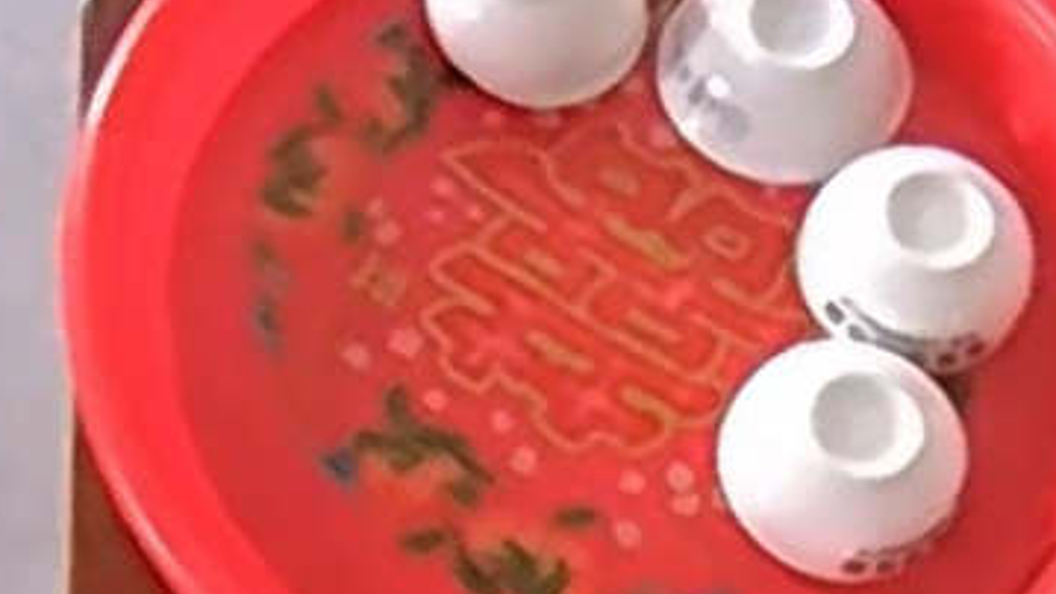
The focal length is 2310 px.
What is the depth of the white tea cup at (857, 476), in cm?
52.4
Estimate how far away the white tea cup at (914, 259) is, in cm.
54.9
